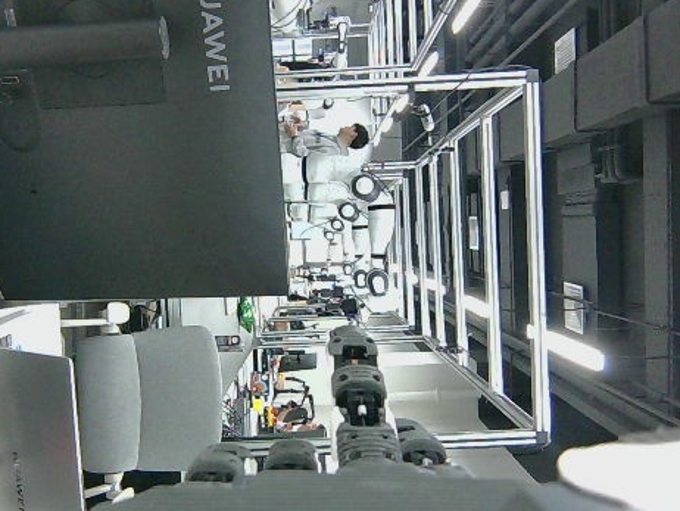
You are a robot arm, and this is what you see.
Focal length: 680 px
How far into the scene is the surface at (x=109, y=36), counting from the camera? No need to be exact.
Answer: Estimated at 55 centimeters.
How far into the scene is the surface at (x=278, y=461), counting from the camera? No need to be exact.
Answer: Estimated at 17 centimeters.
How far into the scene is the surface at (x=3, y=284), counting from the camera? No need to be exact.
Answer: Estimated at 73 centimeters.
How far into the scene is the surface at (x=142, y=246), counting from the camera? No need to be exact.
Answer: Estimated at 70 centimeters.
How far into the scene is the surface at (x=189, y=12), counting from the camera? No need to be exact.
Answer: Estimated at 60 centimeters.
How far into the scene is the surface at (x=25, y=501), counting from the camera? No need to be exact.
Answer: Estimated at 74 centimeters.
